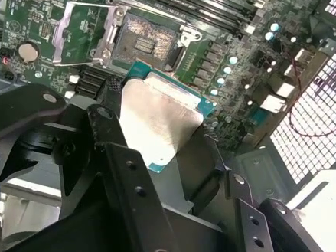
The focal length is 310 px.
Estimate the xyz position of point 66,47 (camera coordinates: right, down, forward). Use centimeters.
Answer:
(-10.8, -8.3, 31.4)

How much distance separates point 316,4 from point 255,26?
0.208 ft

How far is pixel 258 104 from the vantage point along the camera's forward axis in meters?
0.345

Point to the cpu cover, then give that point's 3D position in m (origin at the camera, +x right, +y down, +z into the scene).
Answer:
(83, 26), at (-0.086, -0.101, 0.303)

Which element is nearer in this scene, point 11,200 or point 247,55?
point 247,55

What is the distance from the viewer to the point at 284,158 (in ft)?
1.045

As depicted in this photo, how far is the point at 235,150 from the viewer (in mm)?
392

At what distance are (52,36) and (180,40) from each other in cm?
13.3

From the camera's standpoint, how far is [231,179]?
11.9 centimetres

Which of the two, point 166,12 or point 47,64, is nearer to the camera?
point 166,12

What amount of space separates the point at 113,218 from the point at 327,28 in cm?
31.2

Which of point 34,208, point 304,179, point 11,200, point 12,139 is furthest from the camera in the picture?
point 11,200

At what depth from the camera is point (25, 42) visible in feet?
0.998

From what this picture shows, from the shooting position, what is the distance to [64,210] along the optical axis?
0.317 feet

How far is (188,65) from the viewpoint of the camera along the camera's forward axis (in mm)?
335

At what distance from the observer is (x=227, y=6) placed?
0.991ft

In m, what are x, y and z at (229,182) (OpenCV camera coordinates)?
(0.022, 0.021, 0.115)

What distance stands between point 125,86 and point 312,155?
215mm
